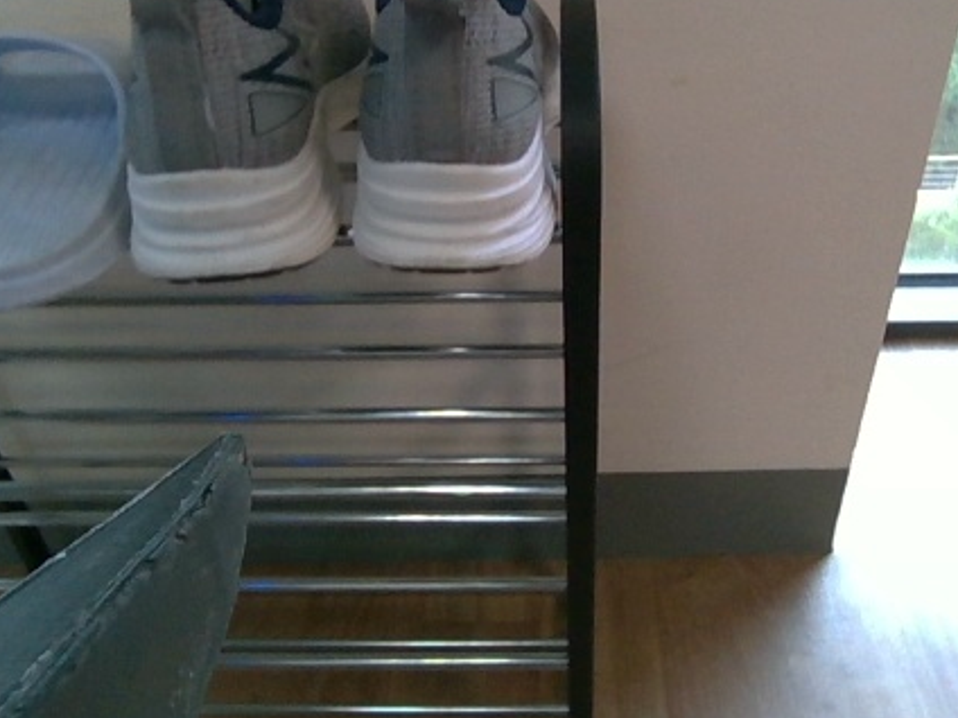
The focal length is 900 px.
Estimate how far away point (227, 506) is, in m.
0.091
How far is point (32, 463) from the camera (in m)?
0.683
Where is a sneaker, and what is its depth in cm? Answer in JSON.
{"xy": [247, 34], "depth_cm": 30.7}
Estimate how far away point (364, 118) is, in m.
0.333
